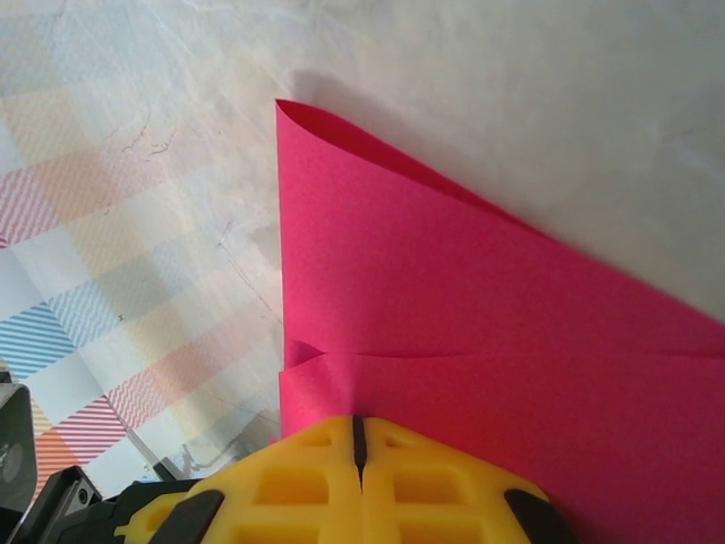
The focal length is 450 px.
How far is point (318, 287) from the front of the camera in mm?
75

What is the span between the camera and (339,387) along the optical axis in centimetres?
8.7

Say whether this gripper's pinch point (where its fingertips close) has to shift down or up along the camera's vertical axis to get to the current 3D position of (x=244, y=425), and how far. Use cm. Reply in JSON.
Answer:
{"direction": "down", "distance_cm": 2.2}

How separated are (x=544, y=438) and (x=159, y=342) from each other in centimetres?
18.5

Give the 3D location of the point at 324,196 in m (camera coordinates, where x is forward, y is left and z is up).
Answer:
(0.062, 0.005, 0.011)

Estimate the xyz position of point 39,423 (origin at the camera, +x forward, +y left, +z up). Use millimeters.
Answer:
(633, 457, -215)

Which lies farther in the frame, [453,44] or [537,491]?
[537,491]

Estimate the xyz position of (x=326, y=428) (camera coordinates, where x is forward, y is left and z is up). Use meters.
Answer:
(0.083, 0.006, -0.029)

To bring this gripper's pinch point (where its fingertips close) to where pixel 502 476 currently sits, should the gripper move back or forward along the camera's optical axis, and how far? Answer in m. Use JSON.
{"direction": "back", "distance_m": 0.027}

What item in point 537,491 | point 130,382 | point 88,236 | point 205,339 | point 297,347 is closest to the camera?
point 537,491

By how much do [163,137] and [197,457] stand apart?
263mm

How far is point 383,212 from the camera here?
0.187ft

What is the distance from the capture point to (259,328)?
109mm

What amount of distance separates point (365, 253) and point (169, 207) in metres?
0.070

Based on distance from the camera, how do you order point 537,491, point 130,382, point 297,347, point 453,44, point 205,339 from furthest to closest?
point 130,382 → point 205,339 → point 297,347 → point 537,491 → point 453,44

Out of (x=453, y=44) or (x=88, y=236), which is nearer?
(x=453, y=44)

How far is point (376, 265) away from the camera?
0.207ft

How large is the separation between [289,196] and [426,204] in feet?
0.081

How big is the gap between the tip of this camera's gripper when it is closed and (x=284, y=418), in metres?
0.027

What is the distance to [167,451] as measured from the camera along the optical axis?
0.424m

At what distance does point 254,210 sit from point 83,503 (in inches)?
6.63

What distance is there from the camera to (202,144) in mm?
84

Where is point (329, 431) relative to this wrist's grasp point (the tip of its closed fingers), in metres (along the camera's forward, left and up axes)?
(-0.011, 0.007, 0.006)

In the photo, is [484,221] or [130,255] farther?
[130,255]

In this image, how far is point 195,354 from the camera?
0.165 meters

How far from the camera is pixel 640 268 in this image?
3.9 centimetres
